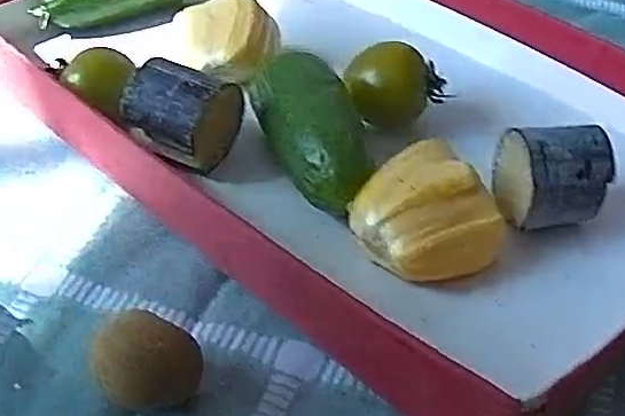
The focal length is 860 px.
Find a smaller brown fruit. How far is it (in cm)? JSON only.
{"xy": [142, 360], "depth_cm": 22.6}
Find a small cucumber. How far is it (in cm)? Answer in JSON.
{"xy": [309, 117], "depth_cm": 29.0}
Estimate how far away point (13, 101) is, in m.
0.36
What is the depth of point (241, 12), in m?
0.35
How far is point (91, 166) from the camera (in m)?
0.32
